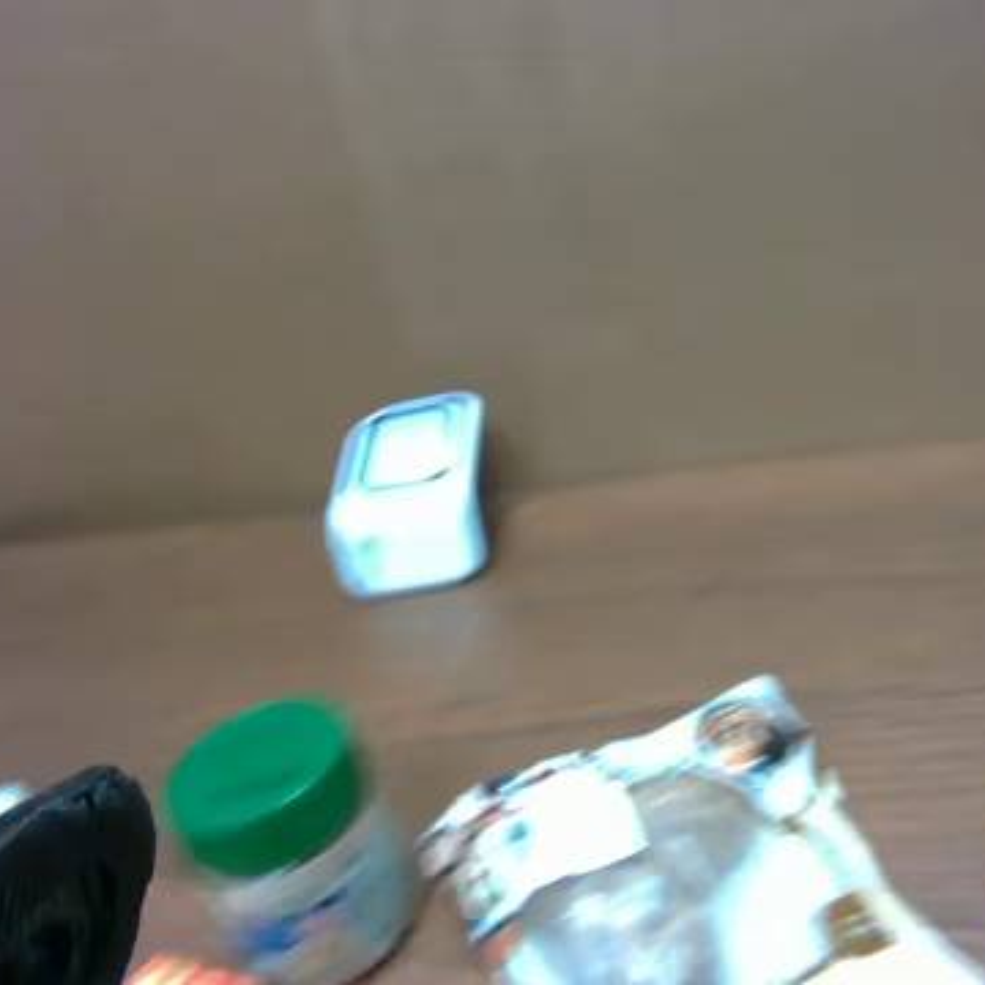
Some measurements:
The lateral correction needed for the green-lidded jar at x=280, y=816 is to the left.
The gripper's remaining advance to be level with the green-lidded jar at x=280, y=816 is 13.8 cm.
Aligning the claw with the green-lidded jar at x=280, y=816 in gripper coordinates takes 9.5 cm left and 13.8 cm down.
